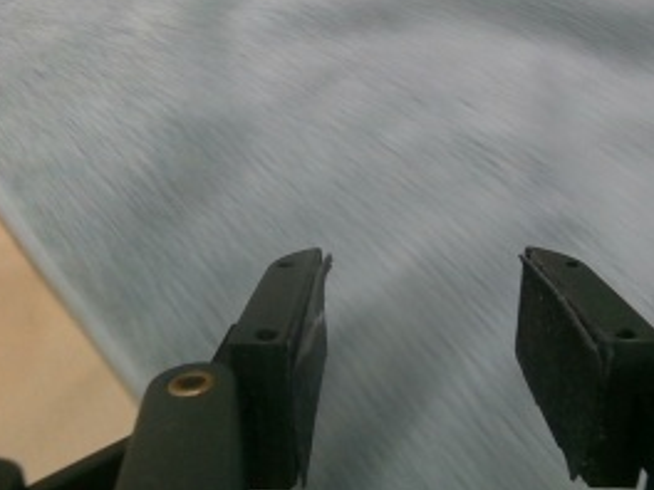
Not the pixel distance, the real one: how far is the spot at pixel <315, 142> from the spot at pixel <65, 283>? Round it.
approximately 8 cm

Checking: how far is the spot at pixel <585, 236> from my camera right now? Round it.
approximately 17 cm

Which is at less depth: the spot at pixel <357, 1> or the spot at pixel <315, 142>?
the spot at pixel <315, 142>

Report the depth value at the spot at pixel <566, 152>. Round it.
approximately 19 cm

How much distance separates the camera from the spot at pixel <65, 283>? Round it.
approximately 14 cm

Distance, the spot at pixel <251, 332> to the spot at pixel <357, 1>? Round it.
approximately 19 cm

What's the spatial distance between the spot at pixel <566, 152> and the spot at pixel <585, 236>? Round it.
approximately 4 cm

